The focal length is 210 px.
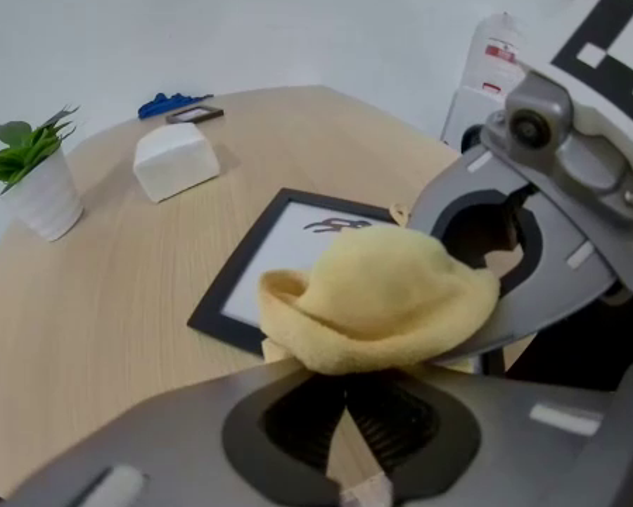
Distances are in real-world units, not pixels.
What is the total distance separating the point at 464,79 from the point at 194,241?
1509 millimetres

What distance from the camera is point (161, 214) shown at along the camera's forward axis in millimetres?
210

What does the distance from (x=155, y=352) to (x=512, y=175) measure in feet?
0.753

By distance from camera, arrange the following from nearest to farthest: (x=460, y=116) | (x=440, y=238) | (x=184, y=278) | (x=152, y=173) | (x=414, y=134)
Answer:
(x=440, y=238)
(x=184, y=278)
(x=152, y=173)
(x=414, y=134)
(x=460, y=116)

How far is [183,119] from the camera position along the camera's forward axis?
43.1 cm

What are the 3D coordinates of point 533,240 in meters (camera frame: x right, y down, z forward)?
(0.087, -0.005, 0.060)

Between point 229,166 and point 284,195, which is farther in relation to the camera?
point 229,166

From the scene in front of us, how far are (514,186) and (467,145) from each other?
69.6 centimetres

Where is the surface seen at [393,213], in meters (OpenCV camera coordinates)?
(0.074, -0.039, 0.195)

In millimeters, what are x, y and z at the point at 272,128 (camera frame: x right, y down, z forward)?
(-89, -238, 370)

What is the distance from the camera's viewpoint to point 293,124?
0.385 metres

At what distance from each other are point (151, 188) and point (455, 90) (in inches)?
58.21

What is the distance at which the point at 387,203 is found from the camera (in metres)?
0.219

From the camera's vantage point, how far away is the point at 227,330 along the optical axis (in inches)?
4.75

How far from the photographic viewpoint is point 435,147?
339mm

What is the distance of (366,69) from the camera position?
73.7cm

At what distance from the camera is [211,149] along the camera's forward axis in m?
0.230

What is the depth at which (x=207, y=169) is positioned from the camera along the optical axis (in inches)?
9.37

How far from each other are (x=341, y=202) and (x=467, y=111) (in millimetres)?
1290

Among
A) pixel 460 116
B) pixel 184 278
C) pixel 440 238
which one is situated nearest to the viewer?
pixel 440 238

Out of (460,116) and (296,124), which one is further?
(460,116)

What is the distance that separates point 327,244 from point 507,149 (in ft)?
0.441

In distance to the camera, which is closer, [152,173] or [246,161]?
[152,173]
